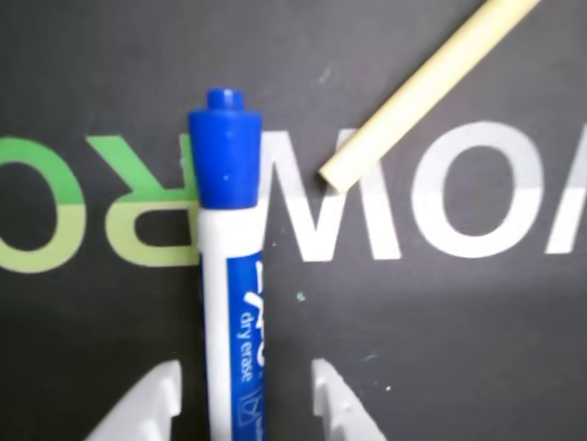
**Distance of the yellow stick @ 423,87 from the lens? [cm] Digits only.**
8.0

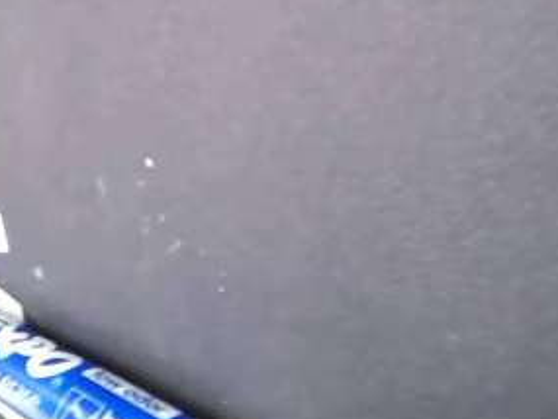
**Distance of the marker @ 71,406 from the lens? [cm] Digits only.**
11.6

